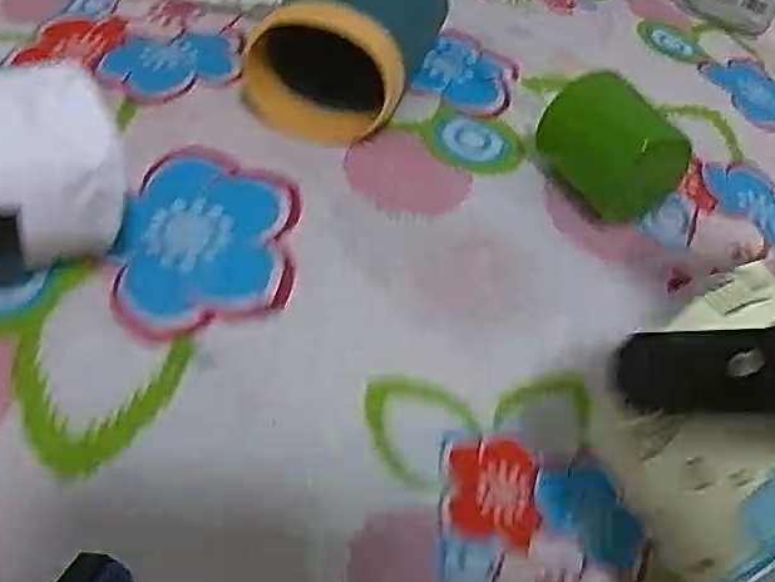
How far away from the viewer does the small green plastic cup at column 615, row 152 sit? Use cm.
About 29.5 centimetres.
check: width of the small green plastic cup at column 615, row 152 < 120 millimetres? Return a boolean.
True
